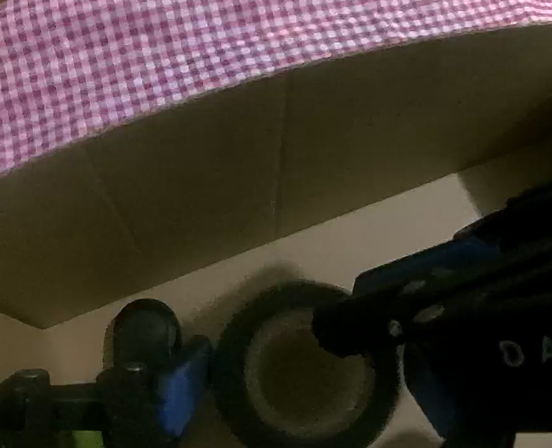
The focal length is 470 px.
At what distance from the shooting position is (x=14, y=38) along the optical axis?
0.798ft

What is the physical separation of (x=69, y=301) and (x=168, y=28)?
0.174 m

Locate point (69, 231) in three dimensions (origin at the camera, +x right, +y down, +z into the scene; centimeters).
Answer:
(-6.8, 0.2, 14.5)

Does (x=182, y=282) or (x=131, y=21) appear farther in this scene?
(x=131, y=21)

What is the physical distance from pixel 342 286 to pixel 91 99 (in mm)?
175

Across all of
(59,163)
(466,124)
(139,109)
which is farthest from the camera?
(139,109)

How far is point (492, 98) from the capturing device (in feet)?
0.604

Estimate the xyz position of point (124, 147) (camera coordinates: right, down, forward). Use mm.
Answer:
(-41, -21, 123)

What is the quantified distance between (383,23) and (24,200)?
253 millimetres

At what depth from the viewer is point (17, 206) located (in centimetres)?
12.1

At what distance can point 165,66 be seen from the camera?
0.863ft

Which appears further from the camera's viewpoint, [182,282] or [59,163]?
[182,282]

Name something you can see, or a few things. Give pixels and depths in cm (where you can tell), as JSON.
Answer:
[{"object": "open cardboard box", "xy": [280, 158], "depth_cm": 16.2}, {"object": "tape roll", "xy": [306, 398]}, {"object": "gingham cloth", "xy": [242, 13], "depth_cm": 27.7}]

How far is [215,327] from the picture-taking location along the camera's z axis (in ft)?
0.675

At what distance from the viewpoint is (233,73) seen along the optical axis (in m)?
0.263

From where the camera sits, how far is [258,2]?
279mm

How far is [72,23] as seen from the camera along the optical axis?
0.253m

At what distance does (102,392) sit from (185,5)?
0.809ft
